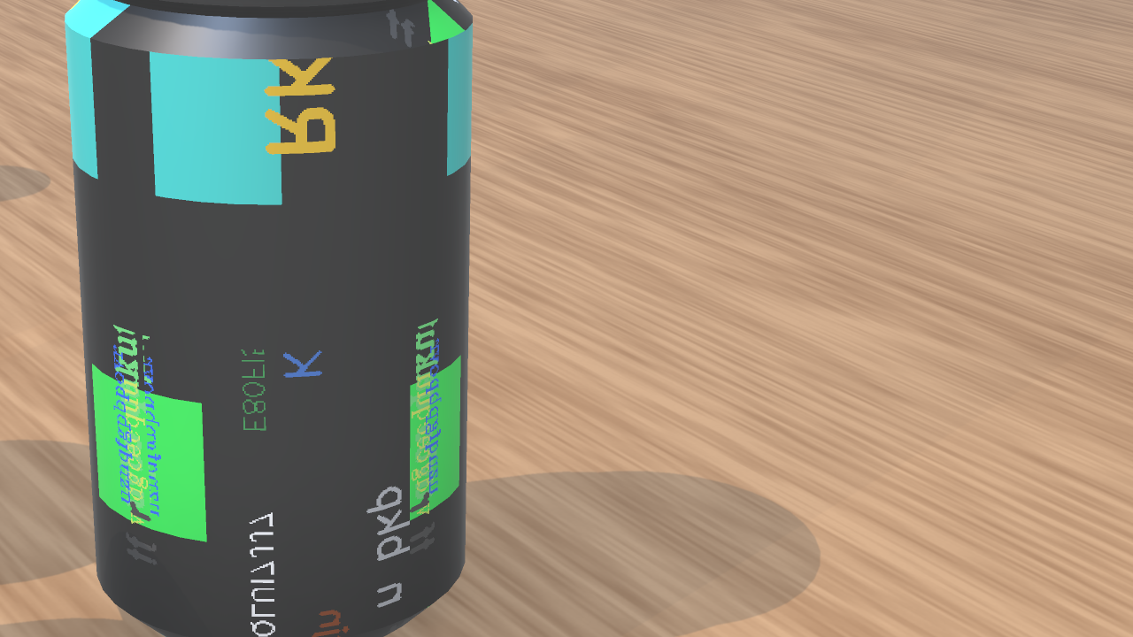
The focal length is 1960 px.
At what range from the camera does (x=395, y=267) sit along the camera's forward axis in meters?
0.296

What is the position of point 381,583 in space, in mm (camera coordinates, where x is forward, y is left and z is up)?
(313, 30, -42)

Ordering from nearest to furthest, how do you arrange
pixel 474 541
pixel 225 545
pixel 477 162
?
pixel 225 545 → pixel 474 541 → pixel 477 162

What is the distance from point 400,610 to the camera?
1.041ft

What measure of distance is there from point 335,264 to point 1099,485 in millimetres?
178

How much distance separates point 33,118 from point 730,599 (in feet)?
1.228

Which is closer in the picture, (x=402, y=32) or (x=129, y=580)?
(x=402, y=32)

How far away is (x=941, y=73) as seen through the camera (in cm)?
73.7

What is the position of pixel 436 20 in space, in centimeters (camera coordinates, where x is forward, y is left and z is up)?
(29.5, 2.0, 4.5)

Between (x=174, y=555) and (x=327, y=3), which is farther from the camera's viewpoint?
(x=174, y=555)

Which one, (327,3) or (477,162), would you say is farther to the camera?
(477,162)

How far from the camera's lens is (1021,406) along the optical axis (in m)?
0.428

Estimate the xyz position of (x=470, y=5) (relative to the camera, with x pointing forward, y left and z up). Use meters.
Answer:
(0.833, 0.041, 0.133)

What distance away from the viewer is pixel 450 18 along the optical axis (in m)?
0.299

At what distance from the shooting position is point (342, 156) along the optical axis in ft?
0.936

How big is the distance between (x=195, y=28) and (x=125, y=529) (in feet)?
0.274

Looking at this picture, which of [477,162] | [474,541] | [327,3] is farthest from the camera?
[477,162]

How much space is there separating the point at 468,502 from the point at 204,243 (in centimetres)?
10.5

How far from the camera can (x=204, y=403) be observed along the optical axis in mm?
296

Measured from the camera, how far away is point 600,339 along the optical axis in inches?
18.10

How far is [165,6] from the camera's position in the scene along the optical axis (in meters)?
0.281

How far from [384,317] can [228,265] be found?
0.025 meters

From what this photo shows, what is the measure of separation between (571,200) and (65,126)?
0.175 metres
